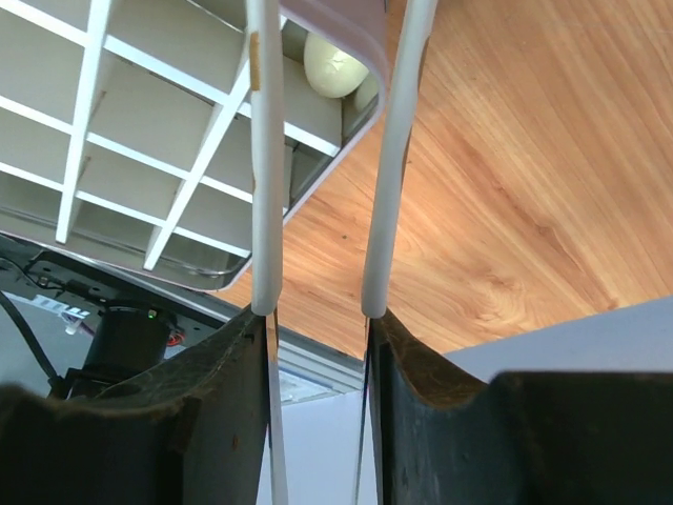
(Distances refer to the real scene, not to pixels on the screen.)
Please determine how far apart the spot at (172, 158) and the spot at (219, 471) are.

5.6 in.

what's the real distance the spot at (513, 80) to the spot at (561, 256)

6.3 in.

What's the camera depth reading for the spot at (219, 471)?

3.1 in.

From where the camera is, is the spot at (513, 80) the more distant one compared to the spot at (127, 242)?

No.

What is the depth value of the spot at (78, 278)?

15.0 in.

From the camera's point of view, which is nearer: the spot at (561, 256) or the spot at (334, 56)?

The spot at (334, 56).

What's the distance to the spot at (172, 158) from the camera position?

7.4 in.

